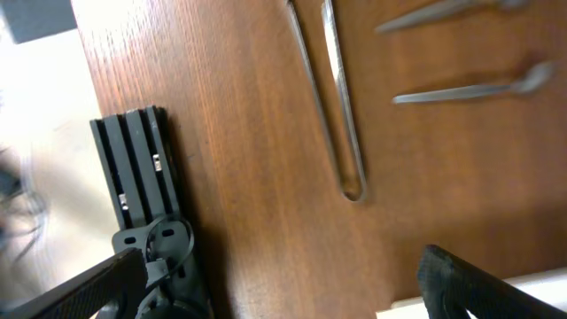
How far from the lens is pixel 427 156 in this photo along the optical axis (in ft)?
0.88

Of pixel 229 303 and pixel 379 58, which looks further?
pixel 229 303

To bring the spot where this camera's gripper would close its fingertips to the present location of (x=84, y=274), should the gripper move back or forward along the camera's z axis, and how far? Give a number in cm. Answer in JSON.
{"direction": "back", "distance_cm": 2.2}

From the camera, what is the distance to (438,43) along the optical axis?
0.846 ft

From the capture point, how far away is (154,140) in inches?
10.02

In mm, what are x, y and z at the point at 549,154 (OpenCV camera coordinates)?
(246, -5, 265)

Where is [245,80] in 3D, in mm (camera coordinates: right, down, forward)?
(-36, -73, 265)

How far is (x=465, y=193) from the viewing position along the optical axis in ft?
0.88

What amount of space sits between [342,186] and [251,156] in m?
0.09

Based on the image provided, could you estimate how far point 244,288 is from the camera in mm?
282

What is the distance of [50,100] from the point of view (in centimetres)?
28.0

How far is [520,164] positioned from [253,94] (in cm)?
25.7

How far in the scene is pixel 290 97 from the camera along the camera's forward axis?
10.44 inches

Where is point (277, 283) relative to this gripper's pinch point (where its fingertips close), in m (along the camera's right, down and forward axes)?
(-0.006, 0.088, 0.186)

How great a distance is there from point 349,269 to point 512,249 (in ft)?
0.52

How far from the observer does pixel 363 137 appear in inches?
10.51

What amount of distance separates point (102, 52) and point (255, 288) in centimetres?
26.7

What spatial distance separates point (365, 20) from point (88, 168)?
0.30 meters

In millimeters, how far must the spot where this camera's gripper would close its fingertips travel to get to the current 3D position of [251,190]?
181

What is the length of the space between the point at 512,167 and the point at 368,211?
5.53 inches

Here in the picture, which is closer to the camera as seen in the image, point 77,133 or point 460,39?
point 460,39

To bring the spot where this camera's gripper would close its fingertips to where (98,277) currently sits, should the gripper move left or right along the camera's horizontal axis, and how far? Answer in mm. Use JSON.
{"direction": "left", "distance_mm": 46}

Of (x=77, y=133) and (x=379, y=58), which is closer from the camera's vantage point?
(x=379, y=58)

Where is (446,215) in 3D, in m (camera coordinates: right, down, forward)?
(0.154, 0.053, 0.272)

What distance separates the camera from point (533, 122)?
262mm
